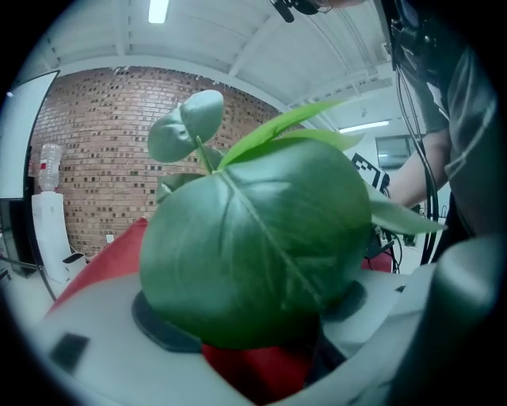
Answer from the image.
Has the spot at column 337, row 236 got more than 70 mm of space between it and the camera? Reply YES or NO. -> YES.
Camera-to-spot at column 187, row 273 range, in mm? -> 88 mm.
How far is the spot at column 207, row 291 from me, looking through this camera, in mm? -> 88 mm.
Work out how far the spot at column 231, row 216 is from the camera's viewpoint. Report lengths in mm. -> 94 mm.
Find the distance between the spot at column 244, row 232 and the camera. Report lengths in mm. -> 93 mm.
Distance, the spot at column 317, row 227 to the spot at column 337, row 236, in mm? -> 22 mm.
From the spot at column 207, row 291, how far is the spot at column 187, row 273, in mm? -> 24 mm.
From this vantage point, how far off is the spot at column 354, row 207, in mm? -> 93 mm.
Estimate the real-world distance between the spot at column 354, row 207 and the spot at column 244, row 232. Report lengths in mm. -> 102 mm.
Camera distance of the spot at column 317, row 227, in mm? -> 93 mm.
